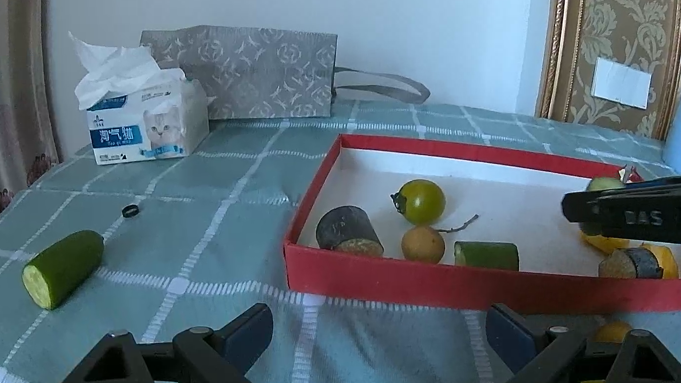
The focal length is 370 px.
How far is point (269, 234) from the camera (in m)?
0.26
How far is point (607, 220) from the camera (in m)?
0.15
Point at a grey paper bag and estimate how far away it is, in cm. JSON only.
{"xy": [250, 71], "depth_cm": 45.5}
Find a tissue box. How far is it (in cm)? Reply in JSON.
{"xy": [161, 121], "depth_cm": 34.0}
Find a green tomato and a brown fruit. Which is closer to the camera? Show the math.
Green tomato: pixel (421, 201), depth ≈ 26.1 cm
Brown fruit: pixel (423, 244), depth ≈ 22.1 cm
Compare the depths: 22.1 < 26.1
Answer: brown fruit
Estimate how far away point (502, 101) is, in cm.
79.9
